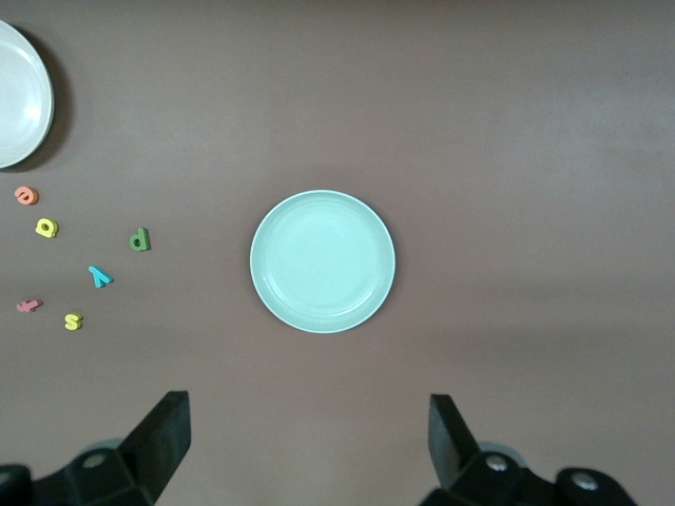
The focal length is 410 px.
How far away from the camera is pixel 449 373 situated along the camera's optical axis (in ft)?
1.95

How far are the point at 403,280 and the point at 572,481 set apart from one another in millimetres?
483

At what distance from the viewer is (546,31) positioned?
1.703 ft

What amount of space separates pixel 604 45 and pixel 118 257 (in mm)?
721

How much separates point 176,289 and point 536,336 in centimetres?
52.4

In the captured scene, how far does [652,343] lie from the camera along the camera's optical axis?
22.58 inches

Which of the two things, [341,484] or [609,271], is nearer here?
[609,271]

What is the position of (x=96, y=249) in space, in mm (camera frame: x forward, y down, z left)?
(593, -8, 357)

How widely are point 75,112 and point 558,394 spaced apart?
0.80m

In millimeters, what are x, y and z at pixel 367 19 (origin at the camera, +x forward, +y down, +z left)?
(527, -306, -36)

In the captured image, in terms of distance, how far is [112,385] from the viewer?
625 millimetres

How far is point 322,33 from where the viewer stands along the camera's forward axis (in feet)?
1.75

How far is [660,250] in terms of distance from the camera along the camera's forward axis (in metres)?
0.55

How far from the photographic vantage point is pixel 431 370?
595 mm

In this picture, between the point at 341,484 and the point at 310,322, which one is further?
the point at 341,484

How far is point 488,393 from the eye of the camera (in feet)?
1.96

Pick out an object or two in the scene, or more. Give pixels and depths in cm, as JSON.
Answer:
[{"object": "green plate", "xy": [324, 261], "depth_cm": 57.4}]
